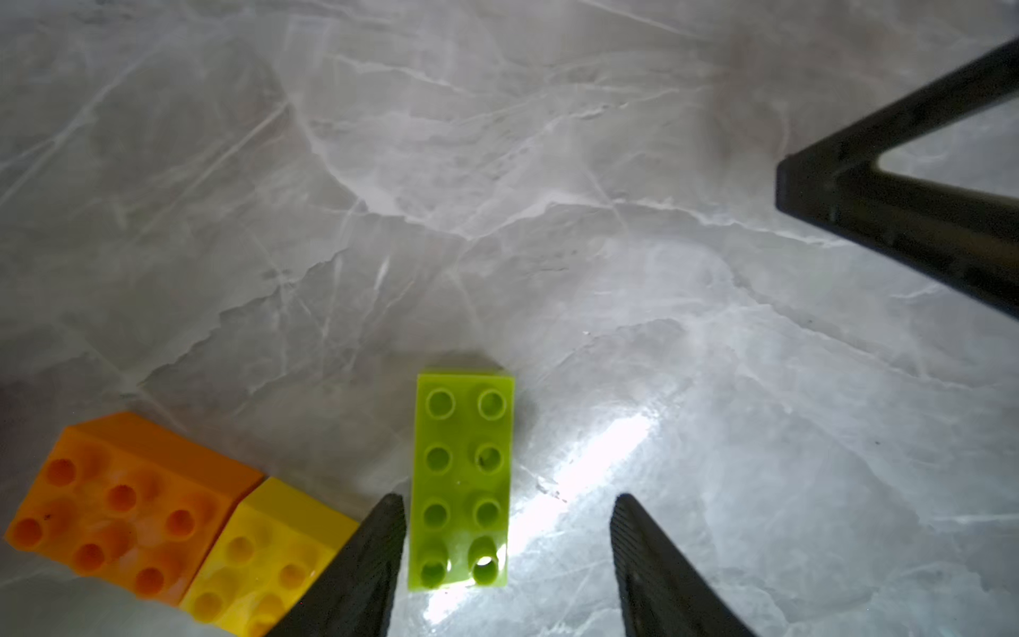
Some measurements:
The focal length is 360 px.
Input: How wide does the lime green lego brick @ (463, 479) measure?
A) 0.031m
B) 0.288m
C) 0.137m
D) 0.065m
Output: A
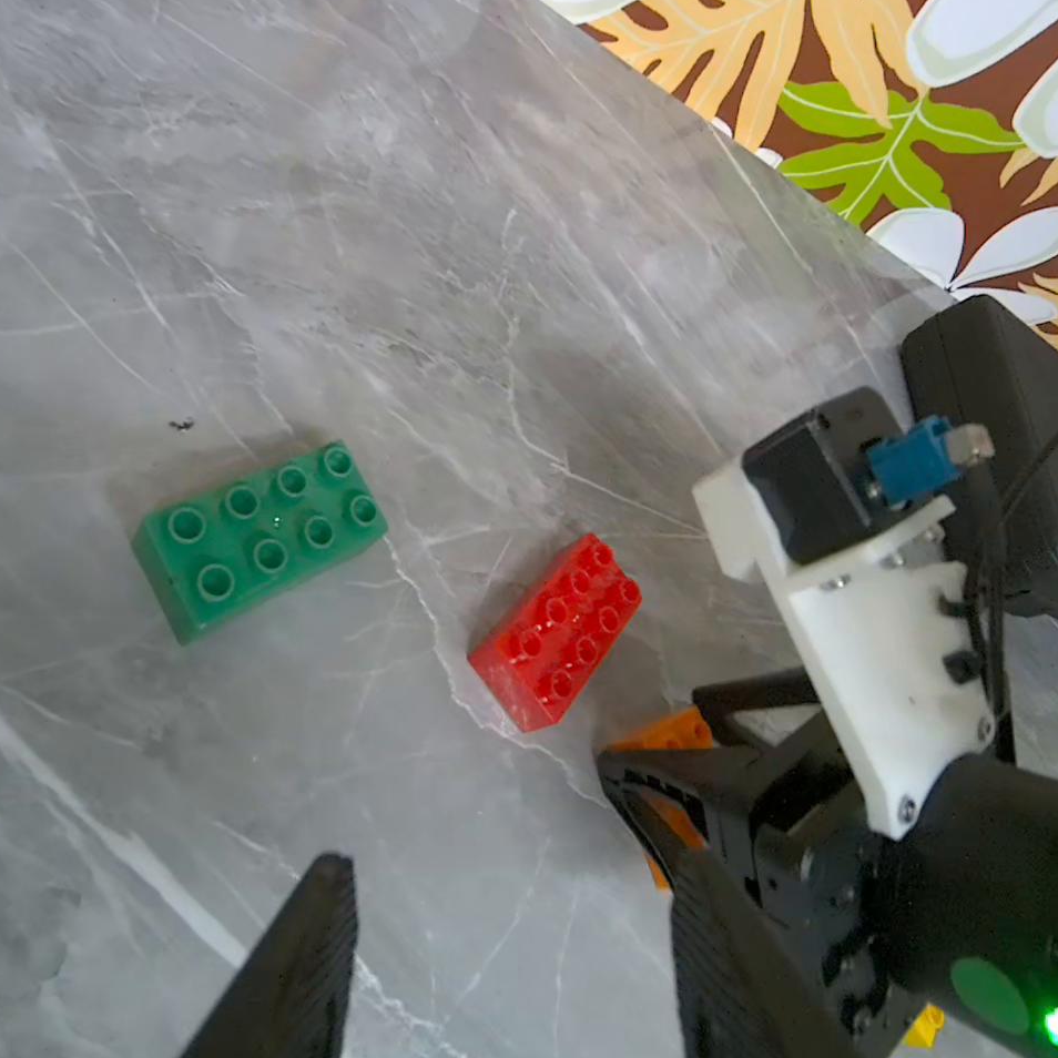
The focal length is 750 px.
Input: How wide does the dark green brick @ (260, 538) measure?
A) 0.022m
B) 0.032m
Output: B
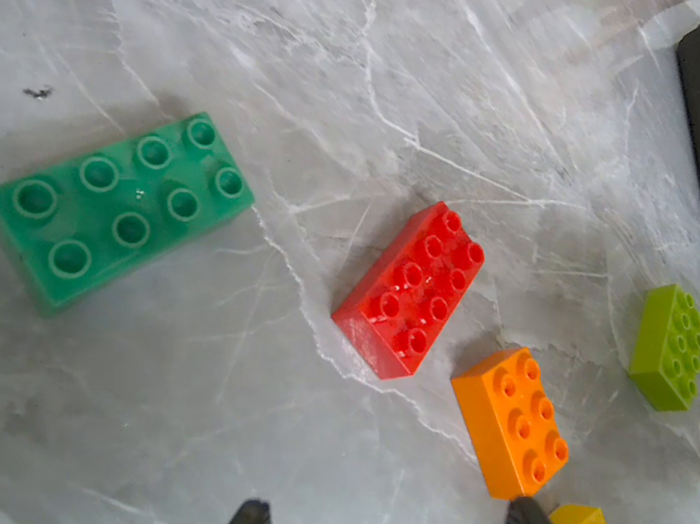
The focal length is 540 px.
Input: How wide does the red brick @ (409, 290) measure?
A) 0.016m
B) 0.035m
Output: B
